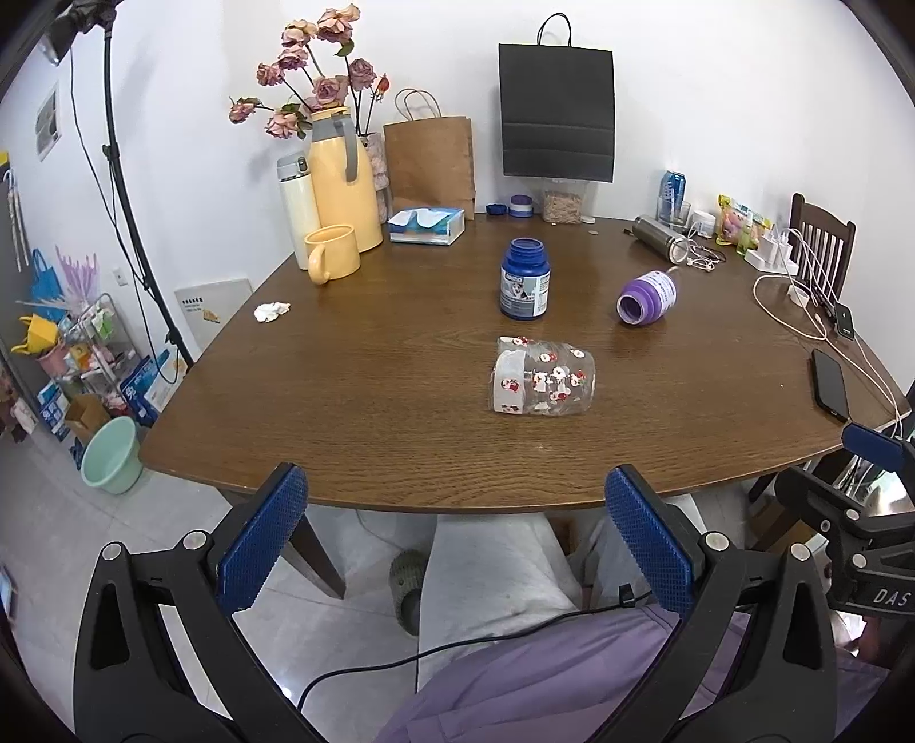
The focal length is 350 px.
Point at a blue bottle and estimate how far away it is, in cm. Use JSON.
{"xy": [525, 279], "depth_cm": 41.9}
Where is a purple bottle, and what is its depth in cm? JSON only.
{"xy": [647, 299], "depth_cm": 40.3}
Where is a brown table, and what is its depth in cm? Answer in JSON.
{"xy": [355, 400], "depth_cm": 36.1}
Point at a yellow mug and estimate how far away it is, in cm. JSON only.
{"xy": [330, 253], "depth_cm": 55.7}
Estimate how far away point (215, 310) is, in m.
1.094
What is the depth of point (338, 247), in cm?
56.0
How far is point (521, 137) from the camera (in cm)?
63.6
